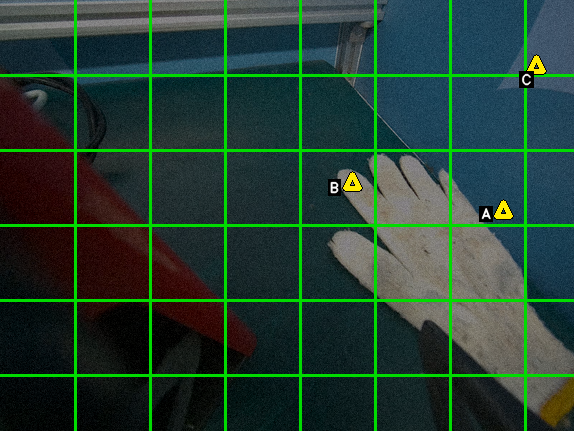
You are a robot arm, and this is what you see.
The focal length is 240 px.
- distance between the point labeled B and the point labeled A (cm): 17.4
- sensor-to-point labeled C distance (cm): 20.1
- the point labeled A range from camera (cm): 25.4
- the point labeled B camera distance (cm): 25.7
